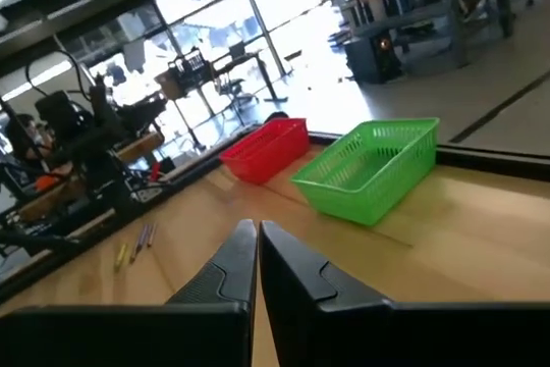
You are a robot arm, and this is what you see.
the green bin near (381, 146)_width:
6.6 in
